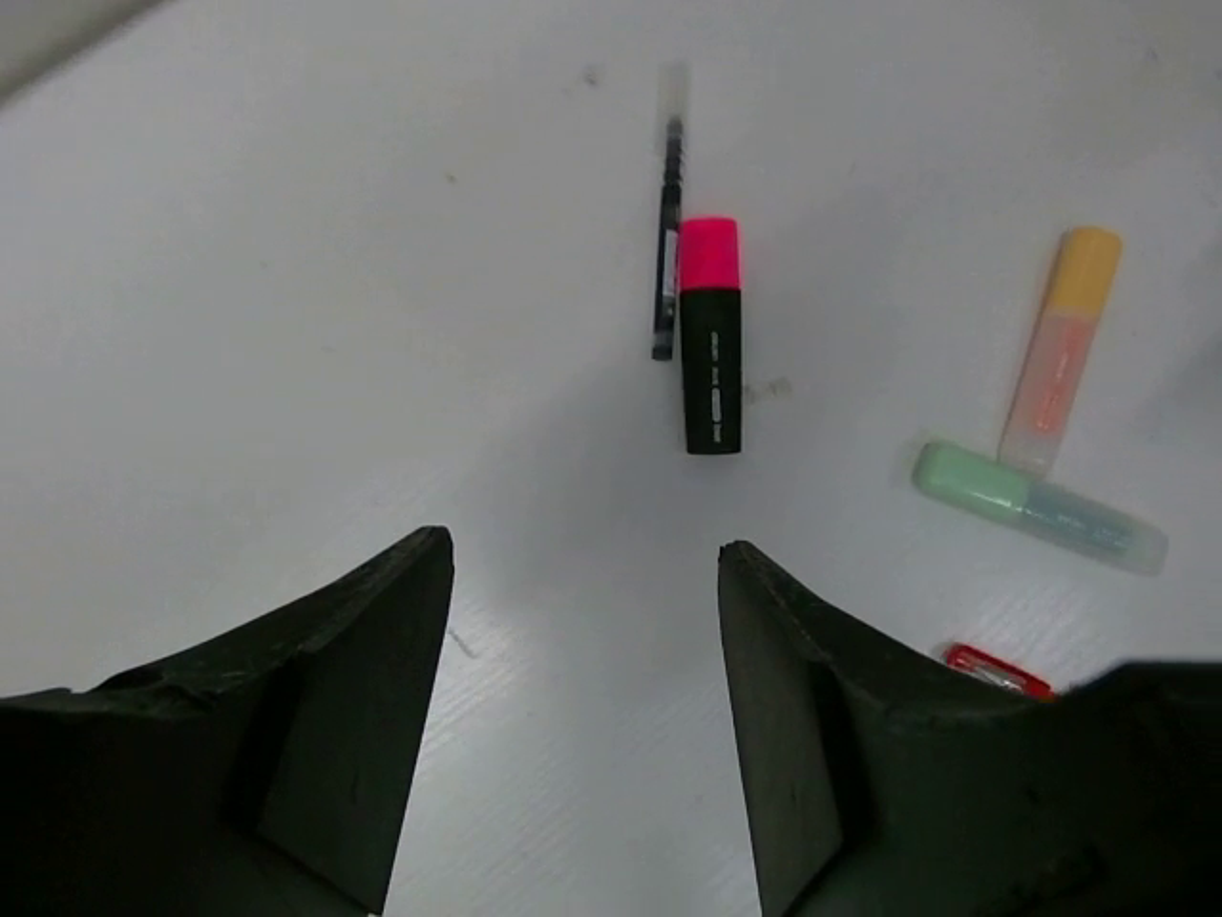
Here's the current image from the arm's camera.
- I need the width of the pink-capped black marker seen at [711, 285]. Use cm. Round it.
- 3 cm
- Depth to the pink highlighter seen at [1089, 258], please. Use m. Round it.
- 0.34 m
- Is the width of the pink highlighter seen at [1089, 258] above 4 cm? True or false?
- False
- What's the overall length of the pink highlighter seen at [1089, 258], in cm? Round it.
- 12 cm
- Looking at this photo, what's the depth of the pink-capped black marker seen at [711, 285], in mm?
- 329 mm
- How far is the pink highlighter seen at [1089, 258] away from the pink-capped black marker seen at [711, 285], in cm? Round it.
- 18 cm
